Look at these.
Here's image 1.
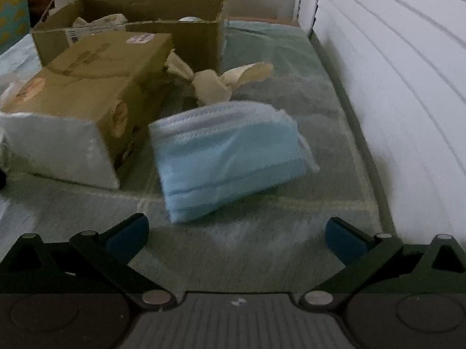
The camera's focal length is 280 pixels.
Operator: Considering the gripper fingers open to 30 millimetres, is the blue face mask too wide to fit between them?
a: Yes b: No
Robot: a
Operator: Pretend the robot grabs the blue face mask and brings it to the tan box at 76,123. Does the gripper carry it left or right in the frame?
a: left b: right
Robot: a
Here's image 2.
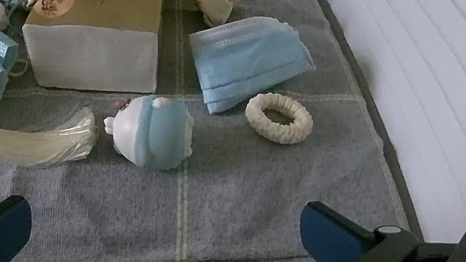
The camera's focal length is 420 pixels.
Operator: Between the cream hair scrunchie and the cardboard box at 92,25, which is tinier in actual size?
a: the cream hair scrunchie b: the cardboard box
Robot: a
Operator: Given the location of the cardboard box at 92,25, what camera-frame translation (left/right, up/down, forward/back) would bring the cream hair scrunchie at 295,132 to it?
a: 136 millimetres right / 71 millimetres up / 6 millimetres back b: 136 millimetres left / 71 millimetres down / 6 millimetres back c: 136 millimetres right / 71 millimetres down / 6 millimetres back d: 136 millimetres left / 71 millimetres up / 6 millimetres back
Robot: d
